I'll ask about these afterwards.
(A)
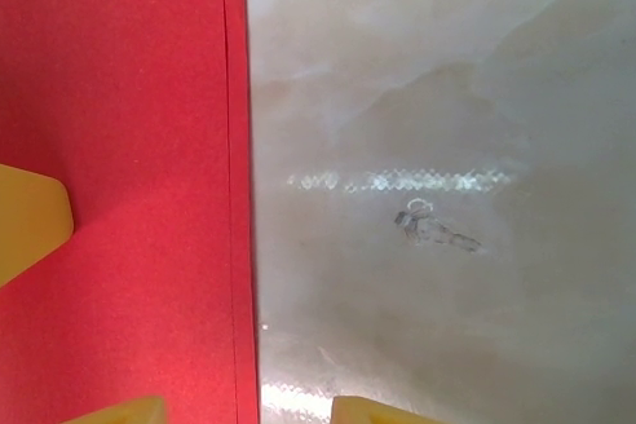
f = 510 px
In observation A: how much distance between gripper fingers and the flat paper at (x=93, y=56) 10.5cm.
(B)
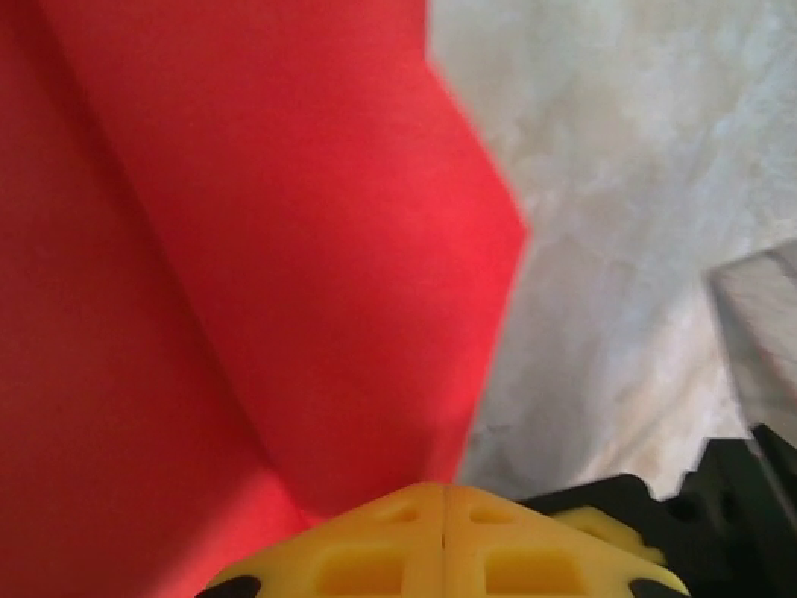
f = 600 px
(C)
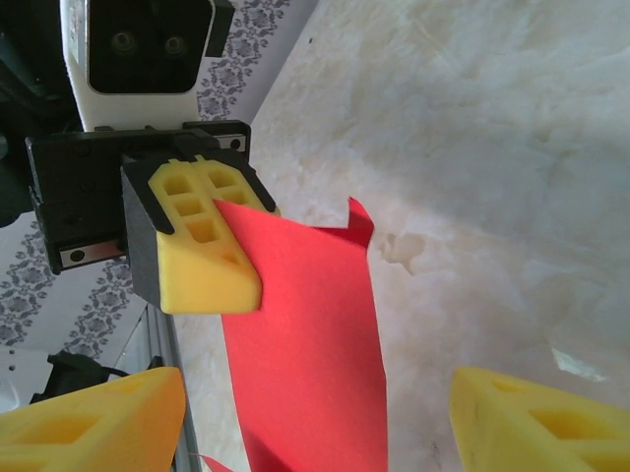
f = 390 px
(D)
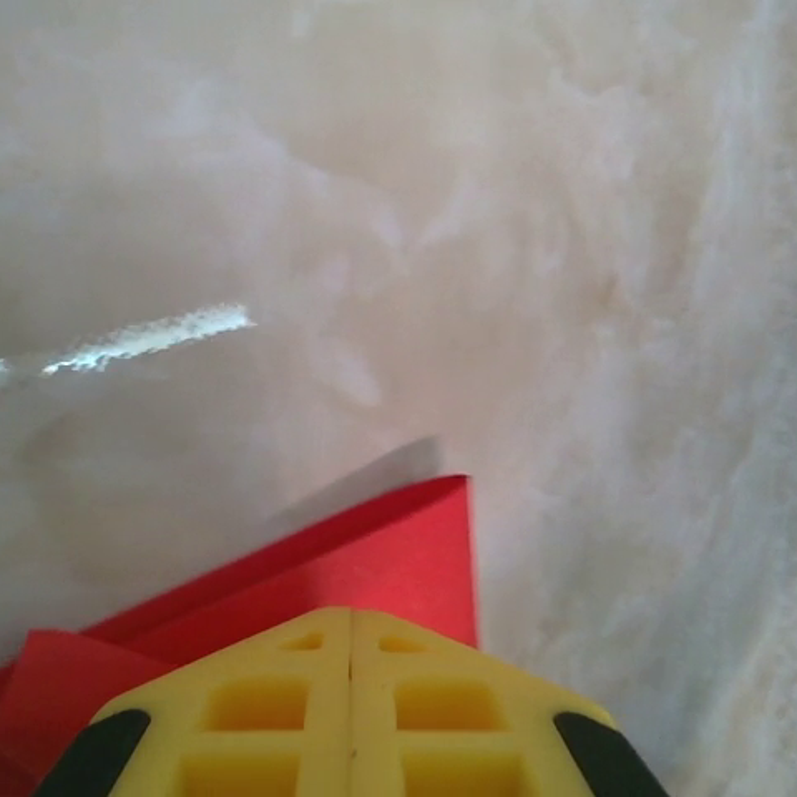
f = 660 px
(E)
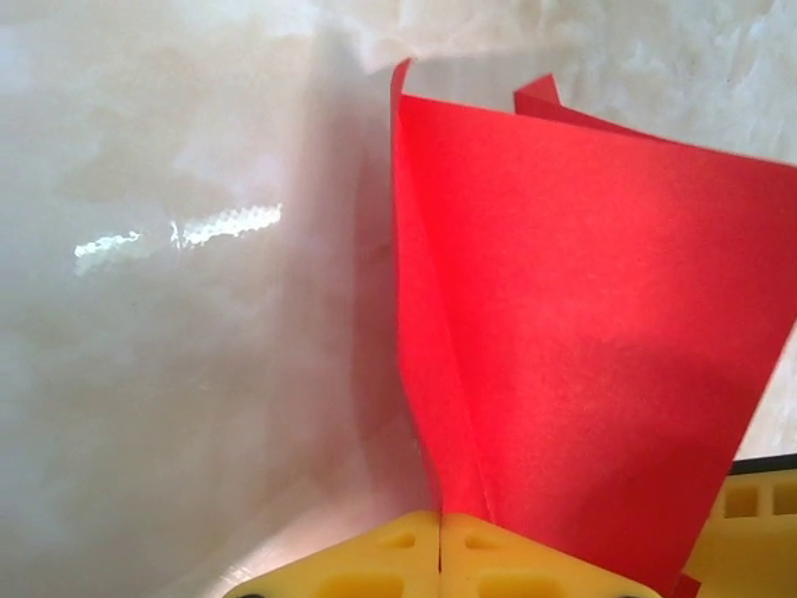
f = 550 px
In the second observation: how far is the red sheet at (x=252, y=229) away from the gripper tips 5.2cm.
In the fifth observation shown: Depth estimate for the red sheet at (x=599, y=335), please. 11.3cm.
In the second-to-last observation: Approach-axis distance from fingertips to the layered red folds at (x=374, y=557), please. 1.6cm.
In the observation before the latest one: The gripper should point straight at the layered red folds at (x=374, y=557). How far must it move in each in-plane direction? 0.4cm to the right; 0.3cm up.
